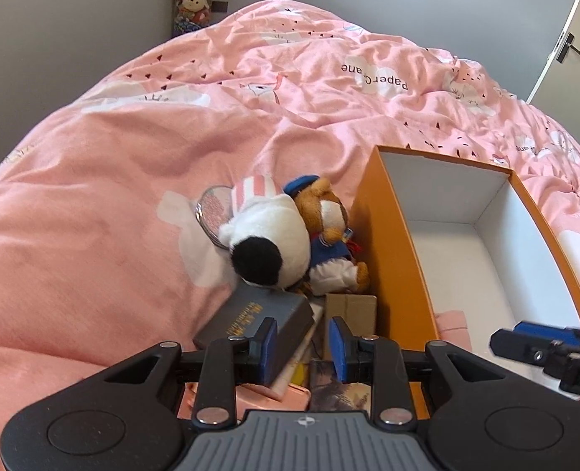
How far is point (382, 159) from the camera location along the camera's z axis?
0.332 meters

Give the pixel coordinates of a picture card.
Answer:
(338,389)

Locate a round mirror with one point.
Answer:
[211, 209]

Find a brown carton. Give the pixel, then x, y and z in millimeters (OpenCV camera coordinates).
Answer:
(351, 311), at (53, 65, 259)

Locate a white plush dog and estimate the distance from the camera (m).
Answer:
(271, 230), 0.260 m

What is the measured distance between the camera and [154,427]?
2.05 inches

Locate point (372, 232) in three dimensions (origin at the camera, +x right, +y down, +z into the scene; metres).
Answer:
(0.084, -0.003, 0.313)

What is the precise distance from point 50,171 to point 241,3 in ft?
7.373

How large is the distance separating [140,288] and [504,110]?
1.145 meters

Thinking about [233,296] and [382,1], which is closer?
[233,296]

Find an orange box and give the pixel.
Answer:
(391, 255)

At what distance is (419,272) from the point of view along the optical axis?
0.218m

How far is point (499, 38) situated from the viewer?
1.441 meters

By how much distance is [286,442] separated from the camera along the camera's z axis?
51mm

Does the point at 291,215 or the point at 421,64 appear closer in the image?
the point at 291,215

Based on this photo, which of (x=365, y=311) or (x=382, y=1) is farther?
(x=382, y=1)

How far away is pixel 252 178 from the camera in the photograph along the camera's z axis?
30.3cm

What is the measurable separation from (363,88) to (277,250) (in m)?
0.545

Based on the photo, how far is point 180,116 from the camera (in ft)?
1.151

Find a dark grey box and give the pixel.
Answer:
(257, 318)

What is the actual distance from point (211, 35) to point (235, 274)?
658mm

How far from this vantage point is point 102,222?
8.59 inches

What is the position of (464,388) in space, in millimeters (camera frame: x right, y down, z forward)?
(43, 37, 61)
